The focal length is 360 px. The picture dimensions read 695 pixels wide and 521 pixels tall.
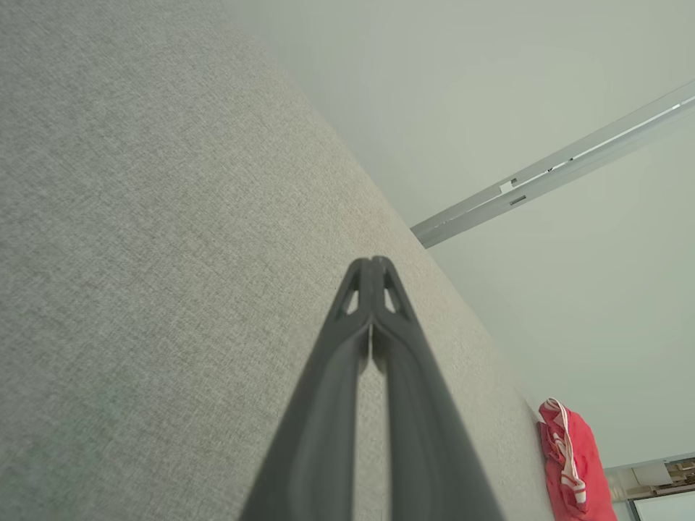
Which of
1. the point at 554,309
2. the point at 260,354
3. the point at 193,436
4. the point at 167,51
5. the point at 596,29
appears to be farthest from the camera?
the point at 554,309

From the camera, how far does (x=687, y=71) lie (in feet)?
1.71

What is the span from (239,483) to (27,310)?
112 millimetres

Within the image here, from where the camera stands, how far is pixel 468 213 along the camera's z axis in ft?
2.53

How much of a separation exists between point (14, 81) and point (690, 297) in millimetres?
1120

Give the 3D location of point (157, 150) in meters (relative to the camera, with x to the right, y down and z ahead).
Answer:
(-0.105, -0.061, 0.194)

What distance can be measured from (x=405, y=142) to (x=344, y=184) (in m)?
0.41

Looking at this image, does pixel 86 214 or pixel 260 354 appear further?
pixel 260 354

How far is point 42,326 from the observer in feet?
0.42

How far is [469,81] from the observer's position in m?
0.61

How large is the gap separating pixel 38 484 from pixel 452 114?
0.71 meters

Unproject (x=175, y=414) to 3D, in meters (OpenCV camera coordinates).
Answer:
(-0.073, 0.066, 0.152)

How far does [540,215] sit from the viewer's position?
2.426 feet

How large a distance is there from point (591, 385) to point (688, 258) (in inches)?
18.00

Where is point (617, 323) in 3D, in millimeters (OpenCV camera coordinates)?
(673, 159, 846)

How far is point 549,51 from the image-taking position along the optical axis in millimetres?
557

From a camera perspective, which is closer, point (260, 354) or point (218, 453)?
point (218, 453)

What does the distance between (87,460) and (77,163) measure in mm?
124

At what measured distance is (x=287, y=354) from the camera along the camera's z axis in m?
0.20

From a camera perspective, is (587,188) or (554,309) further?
(554,309)

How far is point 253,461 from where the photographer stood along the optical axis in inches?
6.65

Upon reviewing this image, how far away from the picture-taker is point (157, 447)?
0.469 ft

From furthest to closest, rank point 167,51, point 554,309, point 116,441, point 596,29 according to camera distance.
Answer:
point 554,309 → point 596,29 → point 167,51 → point 116,441
